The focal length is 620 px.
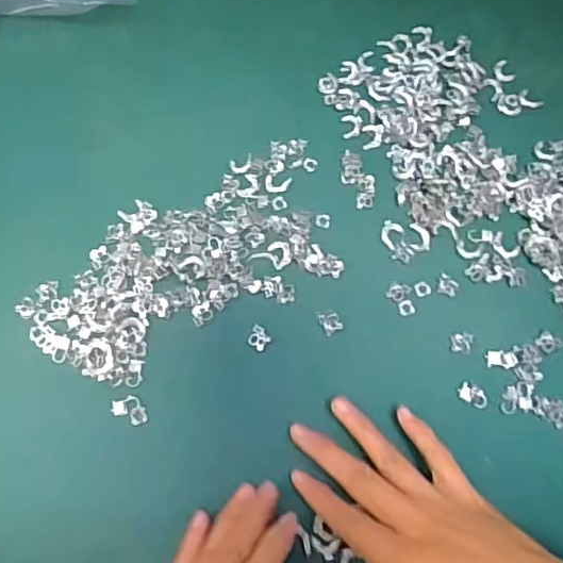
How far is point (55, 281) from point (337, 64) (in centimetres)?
27.0

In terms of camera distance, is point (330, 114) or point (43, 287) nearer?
point (43, 287)

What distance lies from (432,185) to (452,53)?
12.4 centimetres

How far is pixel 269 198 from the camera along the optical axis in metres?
0.436

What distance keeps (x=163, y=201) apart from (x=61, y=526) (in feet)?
0.685

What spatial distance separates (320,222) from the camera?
1.420 ft

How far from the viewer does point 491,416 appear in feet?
1.332

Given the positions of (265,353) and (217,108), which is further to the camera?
(217,108)

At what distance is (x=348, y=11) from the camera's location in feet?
1.598

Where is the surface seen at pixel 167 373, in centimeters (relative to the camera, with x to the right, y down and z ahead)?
(-7.2, 5.6, 39.4)

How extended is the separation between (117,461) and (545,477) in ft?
0.827

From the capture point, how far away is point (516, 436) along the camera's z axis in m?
0.405

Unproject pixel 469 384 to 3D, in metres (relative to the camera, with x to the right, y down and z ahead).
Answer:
(0.116, 0.061, 0.410)

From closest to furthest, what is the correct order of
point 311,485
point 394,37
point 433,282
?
point 311,485
point 433,282
point 394,37

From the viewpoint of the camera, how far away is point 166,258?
16.15 inches

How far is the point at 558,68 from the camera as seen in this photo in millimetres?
491

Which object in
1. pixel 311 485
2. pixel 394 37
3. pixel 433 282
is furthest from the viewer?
pixel 394 37

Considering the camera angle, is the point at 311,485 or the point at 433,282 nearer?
the point at 311,485

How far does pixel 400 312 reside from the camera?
0.421 meters

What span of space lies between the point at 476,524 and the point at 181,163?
0.935 ft

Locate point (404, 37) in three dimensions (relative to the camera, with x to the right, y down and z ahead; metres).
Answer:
(0.100, -0.199, 0.487)

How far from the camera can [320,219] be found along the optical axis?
43.4 cm

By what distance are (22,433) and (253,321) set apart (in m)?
0.156
